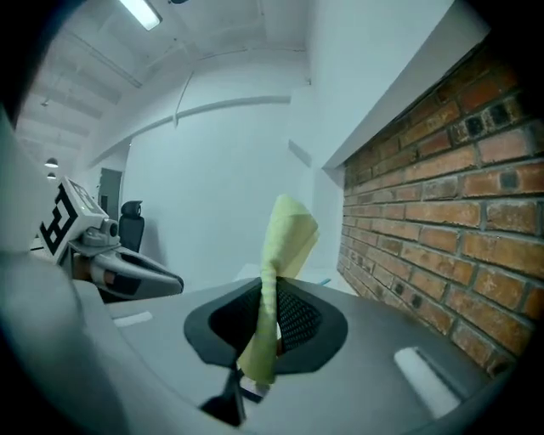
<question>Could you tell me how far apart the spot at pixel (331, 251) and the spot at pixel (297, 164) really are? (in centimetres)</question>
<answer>67.9</answer>
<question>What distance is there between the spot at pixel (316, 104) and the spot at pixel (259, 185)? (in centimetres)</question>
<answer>78.0</answer>
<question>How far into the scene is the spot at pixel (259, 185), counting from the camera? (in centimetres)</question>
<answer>97.1</answer>
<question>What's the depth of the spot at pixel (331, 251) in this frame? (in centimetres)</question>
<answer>77.8</answer>
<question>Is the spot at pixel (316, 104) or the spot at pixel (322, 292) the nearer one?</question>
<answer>spot at pixel (322, 292)</answer>
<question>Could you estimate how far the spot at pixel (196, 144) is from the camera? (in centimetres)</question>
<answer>104.4</answer>
